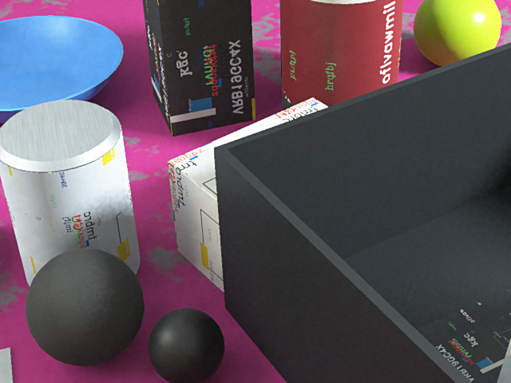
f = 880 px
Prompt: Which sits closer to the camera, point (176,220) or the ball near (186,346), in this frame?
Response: the ball near (186,346)

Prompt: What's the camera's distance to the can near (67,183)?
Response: around 493 millimeters

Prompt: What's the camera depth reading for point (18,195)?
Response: around 503 millimeters

